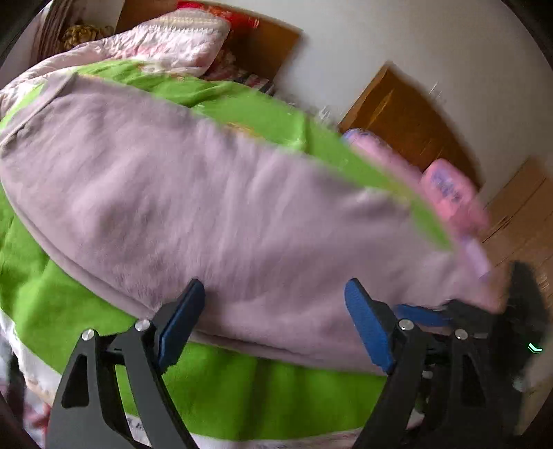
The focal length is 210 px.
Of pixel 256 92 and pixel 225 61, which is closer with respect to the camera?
pixel 256 92

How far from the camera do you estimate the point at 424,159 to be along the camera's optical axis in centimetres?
139.5

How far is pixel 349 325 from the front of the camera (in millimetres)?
135

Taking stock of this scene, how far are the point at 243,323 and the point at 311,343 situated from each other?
4.5cm

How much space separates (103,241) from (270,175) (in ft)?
0.467

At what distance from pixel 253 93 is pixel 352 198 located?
13.49 inches

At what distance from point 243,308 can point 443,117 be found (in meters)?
2.011

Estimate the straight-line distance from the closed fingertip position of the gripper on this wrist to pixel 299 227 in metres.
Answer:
0.054

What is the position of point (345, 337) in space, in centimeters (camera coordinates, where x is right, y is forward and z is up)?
(4.9, 12.8, -7.6)

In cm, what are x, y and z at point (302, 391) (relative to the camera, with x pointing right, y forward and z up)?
(1.8, 10.6, -10.4)

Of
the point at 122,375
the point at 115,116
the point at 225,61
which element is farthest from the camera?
the point at 225,61

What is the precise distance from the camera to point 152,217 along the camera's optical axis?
0.378 ft

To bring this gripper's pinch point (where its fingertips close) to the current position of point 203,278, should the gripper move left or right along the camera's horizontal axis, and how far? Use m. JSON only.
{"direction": "left", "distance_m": 0.039}

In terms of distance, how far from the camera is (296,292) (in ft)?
0.439

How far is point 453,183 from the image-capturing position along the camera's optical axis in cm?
115.4

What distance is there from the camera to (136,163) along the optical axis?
0.129m

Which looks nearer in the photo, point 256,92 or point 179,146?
point 179,146

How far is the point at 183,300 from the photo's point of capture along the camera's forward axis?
0.281 feet

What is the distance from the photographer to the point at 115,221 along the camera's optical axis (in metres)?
0.101

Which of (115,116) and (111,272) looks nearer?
(111,272)

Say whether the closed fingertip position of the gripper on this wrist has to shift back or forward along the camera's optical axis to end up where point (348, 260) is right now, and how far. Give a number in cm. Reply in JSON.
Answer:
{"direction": "forward", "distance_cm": 4.3}

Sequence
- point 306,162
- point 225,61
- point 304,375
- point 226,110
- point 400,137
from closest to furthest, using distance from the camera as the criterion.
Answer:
1. point 304,375
2. point 306,162
3. point 226,110
4. point 225,61
5. point 400,137

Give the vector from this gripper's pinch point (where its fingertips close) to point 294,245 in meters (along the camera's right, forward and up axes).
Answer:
(0.014, 0.021, 0.022)

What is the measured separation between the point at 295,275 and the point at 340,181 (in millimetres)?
144

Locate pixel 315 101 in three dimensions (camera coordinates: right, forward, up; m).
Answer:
(0.300, 1.367, 0.934)

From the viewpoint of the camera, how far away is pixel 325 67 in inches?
45.74
